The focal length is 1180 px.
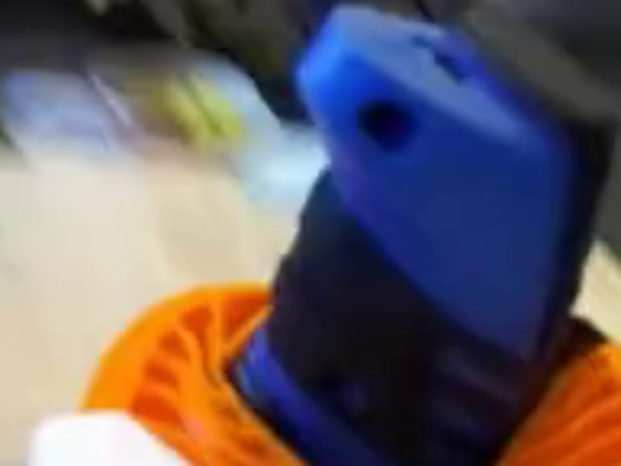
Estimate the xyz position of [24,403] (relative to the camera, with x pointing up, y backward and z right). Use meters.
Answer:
(-0.098, -0.690, -0.164)

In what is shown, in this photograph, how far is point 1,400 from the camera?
0.69 metres

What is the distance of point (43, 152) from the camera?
97.1cm

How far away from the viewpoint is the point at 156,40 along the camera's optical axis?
2.55 metres

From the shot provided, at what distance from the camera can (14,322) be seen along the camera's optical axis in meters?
0.76

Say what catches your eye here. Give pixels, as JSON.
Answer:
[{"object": "screwdriver", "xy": [432, 284]}]

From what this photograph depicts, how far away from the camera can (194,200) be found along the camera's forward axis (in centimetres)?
94.5

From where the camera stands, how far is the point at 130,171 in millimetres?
973

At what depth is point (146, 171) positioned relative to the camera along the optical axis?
0.98 metres

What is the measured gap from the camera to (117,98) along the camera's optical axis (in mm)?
1212
